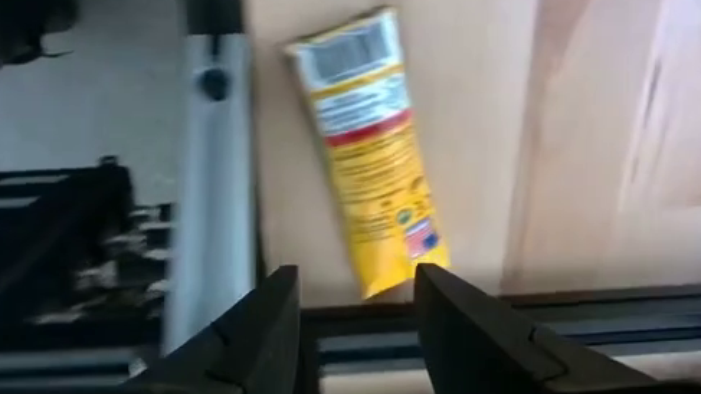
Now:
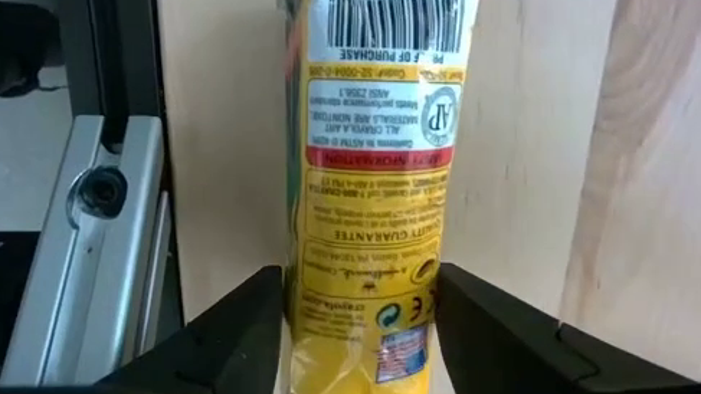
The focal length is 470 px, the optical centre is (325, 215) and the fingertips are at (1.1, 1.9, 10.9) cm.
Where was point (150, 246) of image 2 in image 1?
[250, 121]
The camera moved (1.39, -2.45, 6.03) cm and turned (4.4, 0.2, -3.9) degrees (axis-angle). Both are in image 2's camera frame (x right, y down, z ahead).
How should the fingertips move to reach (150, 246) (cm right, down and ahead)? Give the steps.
In image 1: (250, 121)
Lens distortion: small
Corrected for the turn = (250, 121) rotated by (-4.4, -0.2, 3.9) degrees = (255, 153)
Shift in x = 255 − 150 = 105 px
Pixels from centre = 255 − 325 = -70 px
Depth = (focal length × move right − pixels from centre × move ahead) ÷ shift = (470 × 1.39 − (-70) × 6.03) ÷ 105 = (653.3 − (-422.1)) ÷ 105 = 1075.4 ÷ 105 = 10.2 cm
Right of the camera = (x − centre x) × depth ÷ focal length = (150 − 325) × 10.2 ÷ 470 = -3.8 cm
Down from the camera = (y − centre y) × depth ÷ focal length = (246 − 215) × 10.2 ÷ 470 = 0.7 cm
Offset = (right, down, depth) − fingertips = (-3.8, 0.7, 10.2) − (1.1, 1.9, 10.9) = (-4.9, -1.2, -0.7) cm
Is that point where the fingertips would close? maybe
